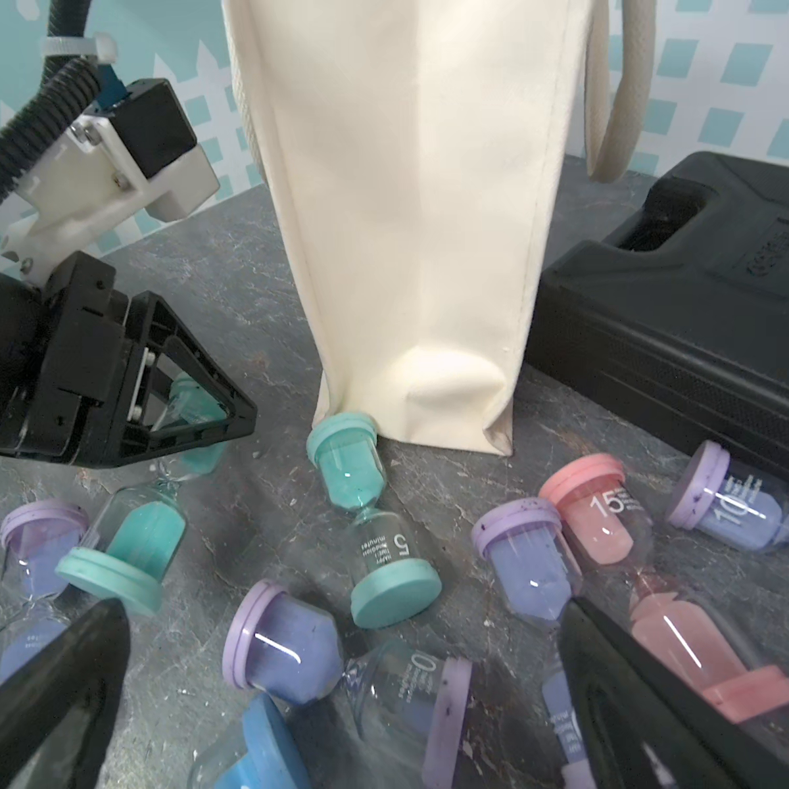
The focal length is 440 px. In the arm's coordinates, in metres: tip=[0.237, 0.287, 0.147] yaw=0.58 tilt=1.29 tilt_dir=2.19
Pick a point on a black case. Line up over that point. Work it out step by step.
Black case: at (774, 316)
Where the gripper would land: (393, 763)
Offset right in the picture ~ 0.218 m
Offset up in the picture ~ 0.159 m
Picture right, in the arm's axes = (cos(yaw), sin(yaw)) = (cos(0.58), sin(0.58)) = (0.836, 0.548)
Picture up, in the arm's axes = (-sin(yaw), cos(yaw)) = (-0.548, 0.836)
Move = offset right * picture right + offset up * picture up = 0.218 * (0.836, 0.548) + 0.159 * (-0.548, 0.836) = (0.095, 0.252) m
Target = tip + move = (0.237, 0.287) + (0.095, 0.252) = (0.332, 0.539) m
Distance to move = sqrt(0.095**2 + 0.252**2) = 0.269 m
Already lined up (within 0.02 m)? 0.269 >= 0.02, so no
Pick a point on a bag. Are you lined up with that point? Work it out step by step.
Bag: at (406, 105)
Where the gripper would land: (393, 763)
Offset right in the picture ~ 0.031 m
Offset up in the picture ~ 0.164 m
Picture right, in the arm's axes = (cos(yaw), sin(yaw)) = (cos(0.58), sin(0.58)) = (0.836, 0.548)
Picture up, in the arm's axes = (-sin(yaw), cos(yaw)) = (-0.548, 0.836)
Move = offset right * picture right + offset up * picture up = 0.031 * (0.836, 0.548) + 0.164 * (-0.548, 0.836) = (-0.064, 0.154) m
Target = tip + move = (0.237, 0.287) + (-0.064, 0.154) = (0.173, 0.441) m
Distance to move = sqrt((-0.064)**2 + 0.154**2) = 0.167 m
Lined up (within 0.02 m)? 0.167 >= 0.02, so no
